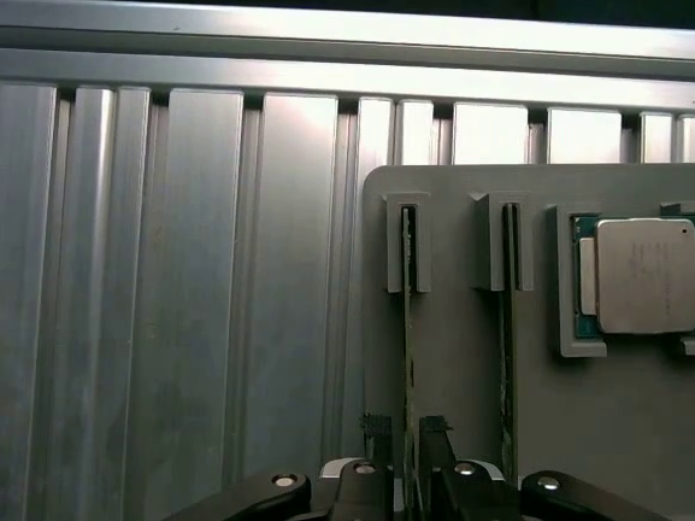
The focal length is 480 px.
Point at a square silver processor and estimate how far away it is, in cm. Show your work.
Position in the image: (646, 255)
Endpoints: (646, 218), (648, 333)
Span in the image = √((648 - 646)² + (333 - 218)²) = 115 px
True span ≈ 4.2 cm
Distance = focal length × true span / span in the image = 480 × 4.2 / 115 = 17.5 cm
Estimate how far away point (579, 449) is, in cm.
18.5
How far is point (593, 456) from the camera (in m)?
0.186
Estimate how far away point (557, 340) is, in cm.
18.2
